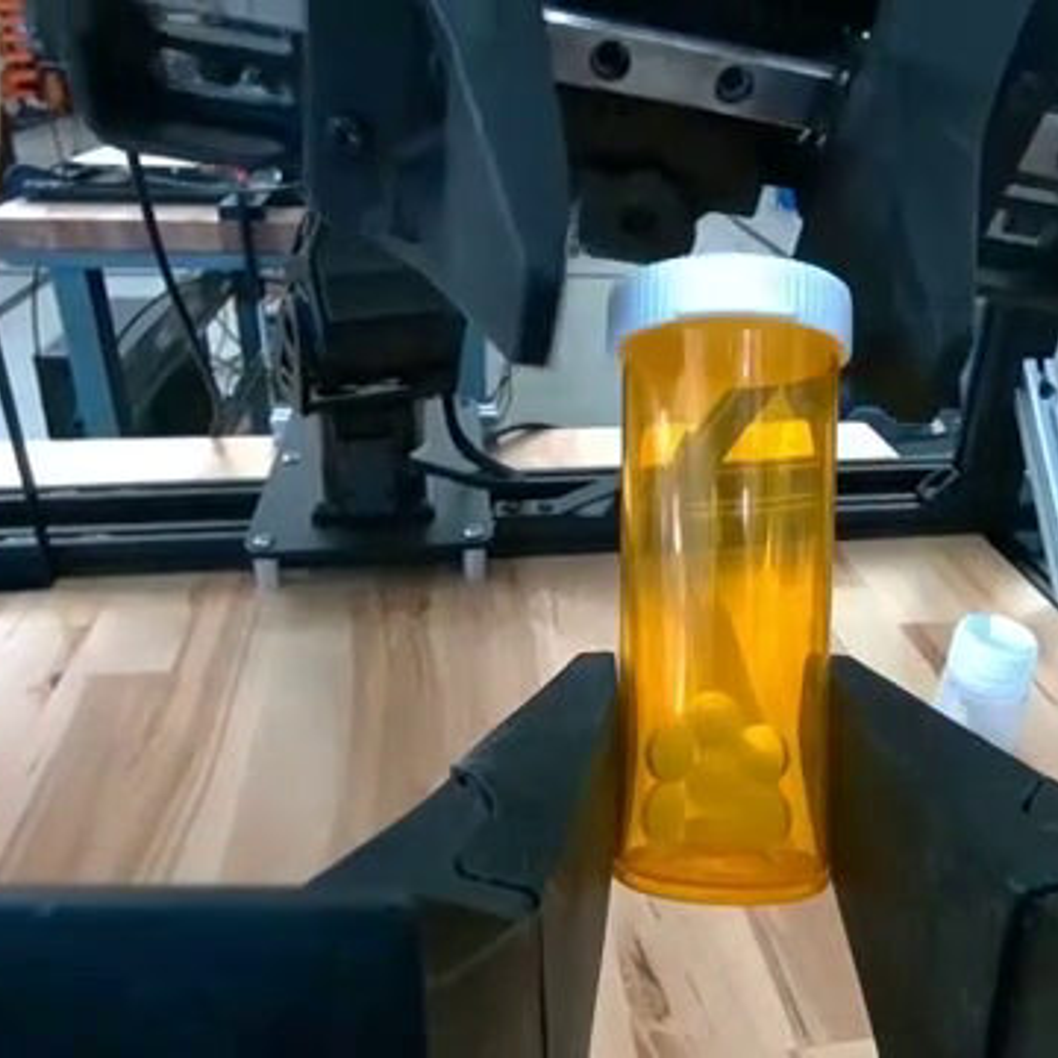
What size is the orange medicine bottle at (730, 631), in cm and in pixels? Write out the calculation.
True size ~ 6.3 cm
Opposite edges: (730, 257), (730, 903)
Apparent size = 903 - 257 = 646 px
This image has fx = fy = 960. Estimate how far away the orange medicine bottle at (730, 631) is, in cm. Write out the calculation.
Distance = focal length * true size / apparent size = 960 * 6.3 / 646 = 9.4 cm
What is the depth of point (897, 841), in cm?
7.8
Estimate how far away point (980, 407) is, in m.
0.550
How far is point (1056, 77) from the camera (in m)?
0.160
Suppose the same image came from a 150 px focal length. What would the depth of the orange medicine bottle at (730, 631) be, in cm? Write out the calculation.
Distance = focal length * true size / apparent size = 150 * 6.3 / 646 = 1.5 cm
